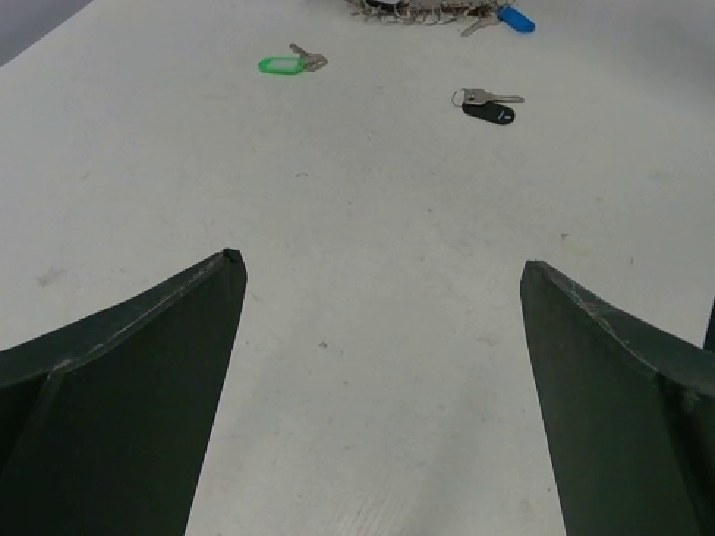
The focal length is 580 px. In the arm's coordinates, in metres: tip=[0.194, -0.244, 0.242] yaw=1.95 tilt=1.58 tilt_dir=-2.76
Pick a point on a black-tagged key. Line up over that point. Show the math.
Black-tagged key: at (494, 113)
Spot straight below the gripper: (417, 493)
Gap right in the picture ≈ 0.069 m
Gap up in the picture ≈ 0.303 m
Picture right, in the arm's axes = (cos(yaw), sin(yaw)) = (cos(1.95), sin(1.95)) = (-0.370, 0.929)
Picture up, in the arm's axes = (-sin(yaw), cos(yaw)) = (-0.929, -0.370)
Move = gap right × picture right + gap up × picture up = 0.069 × (-0.370, 0.929) + 0.303 × (-0.929, -0.370) = (-0.307, -0.048) m
New position = tip + move = (0.194, -0.244) + (-0.307, -0.048) = (-0.113, -0.292) m
Distance to move = √((-0.307)² + (-0.048)²) = 0.311 m
Already lined up (within 0.02 m)? 0.311 ≥ 0.02, so no
